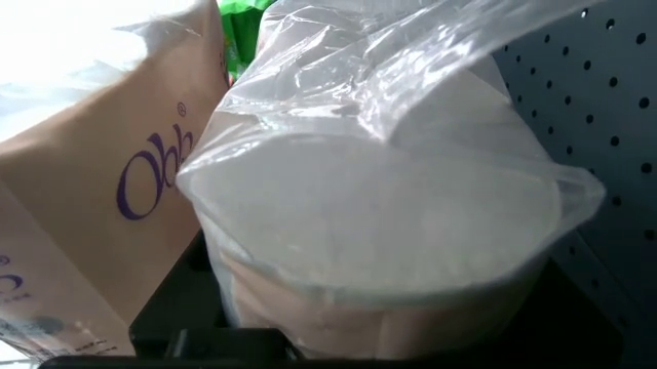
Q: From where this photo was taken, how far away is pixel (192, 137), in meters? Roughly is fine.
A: Pixel (192, 137) sits about 0.13m away.
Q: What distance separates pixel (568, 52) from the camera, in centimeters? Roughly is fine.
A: Roughly 24cm.
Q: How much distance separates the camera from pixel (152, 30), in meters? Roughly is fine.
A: Around 0.11m.
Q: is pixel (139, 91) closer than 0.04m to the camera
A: No.
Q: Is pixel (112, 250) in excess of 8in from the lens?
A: No.
